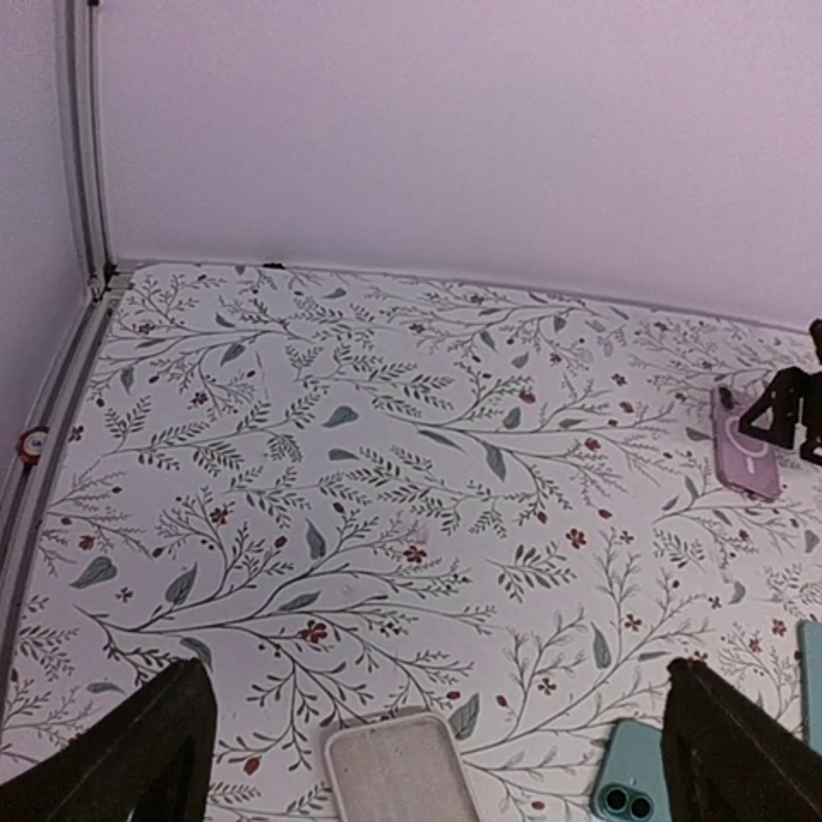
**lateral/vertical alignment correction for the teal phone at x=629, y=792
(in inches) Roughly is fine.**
Right by 5 inches, then down by 10 inches

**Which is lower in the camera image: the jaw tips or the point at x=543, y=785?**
The point at x=543, y=785

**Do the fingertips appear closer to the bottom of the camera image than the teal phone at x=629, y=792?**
No

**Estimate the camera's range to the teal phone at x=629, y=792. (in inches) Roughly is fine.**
12 inches

